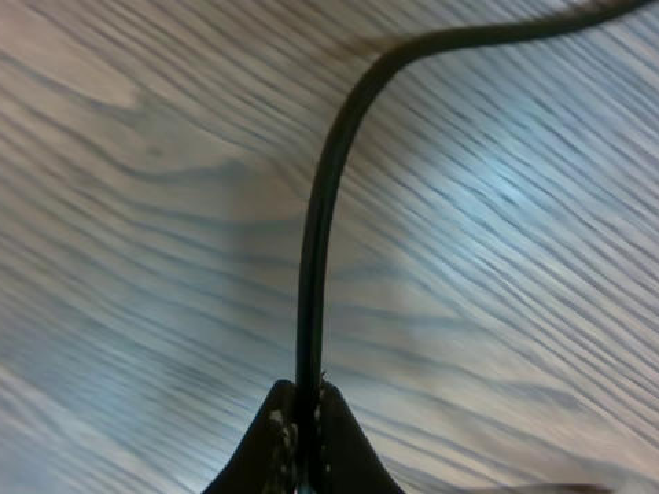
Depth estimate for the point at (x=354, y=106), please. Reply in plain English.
The point at (x=354, y=106) appears at a camera distance of 14.0 cm.
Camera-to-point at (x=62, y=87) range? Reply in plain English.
The point at (x=62, y=87) has a depth from the camera of 14.3 cm.
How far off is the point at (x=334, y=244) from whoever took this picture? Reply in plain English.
In camera coordinates, the point at (x=334, y=244) has a depth of 15.2 cm.
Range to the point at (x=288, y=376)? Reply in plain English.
From where the picture was taken, the point at (x=288, y=376) is about 16.5 cm away.
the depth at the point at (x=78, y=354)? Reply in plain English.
The distance between the camera and the point at (x=78, y=354) comes out to 16.6 cm.
